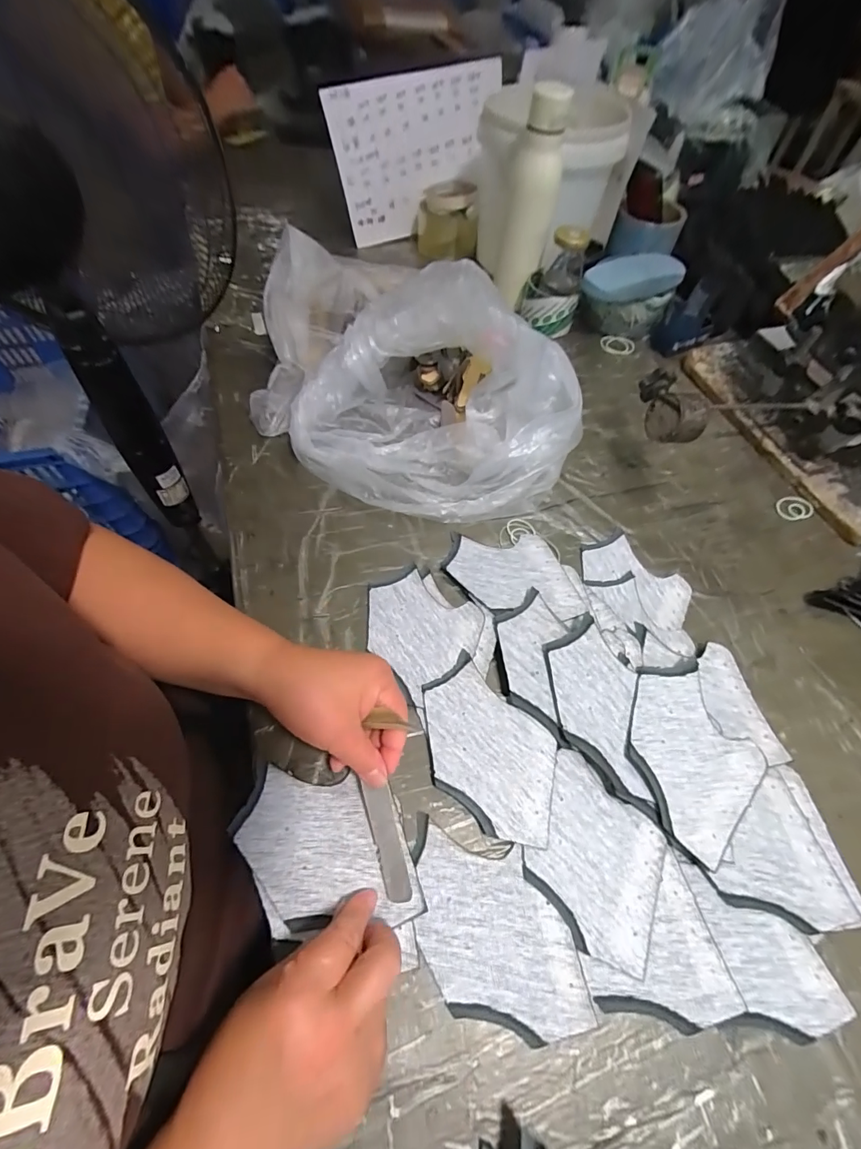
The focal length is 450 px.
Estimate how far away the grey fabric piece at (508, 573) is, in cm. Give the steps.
Endpoints: (445, 567), (582, 587)
Real size: about 13.8 cm
Size in pixels = sqrt((582 - 445)^2 + (587 - 567)^2) = 138 px
Distance from the camera = focal length * real size / size in pixels = 450 * 13.8 / 138 = 45.0 cm
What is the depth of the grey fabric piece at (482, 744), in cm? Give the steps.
Endpoints: (423, 694), (549, 814)
Real size: about 13.7 cm
Size in pixels = sqrt((549 - 423)^2 + (814 - 694)^2) = 174 px
Distance from the camera = focal length * real size / size in pixels = 450 * 13.7 / 174 = 35.4 cm
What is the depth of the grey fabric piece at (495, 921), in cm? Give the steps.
Endpoints: (430, 825), (539, 1044)
Real size: about 16.3 cm
Size in pixels = sqrt((539 - 430)^2 + (1044 - 825)^2) = 245 px
Distance from the camera = focal length * real size / size in pixels = 450 * 16.3 / 245 = 29.9 cm
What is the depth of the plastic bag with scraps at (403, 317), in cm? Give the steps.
Endpoints: (265, 329), (581, 391)
Real size: about 36.0 cm
Size in pixels = sqrt((581 - 265)^2 + (391 - 329)^2) = 322 px
Distance from the camera = focal length * real size / size in pixels = 450 * 36.0 / 322 = 50.3 cm
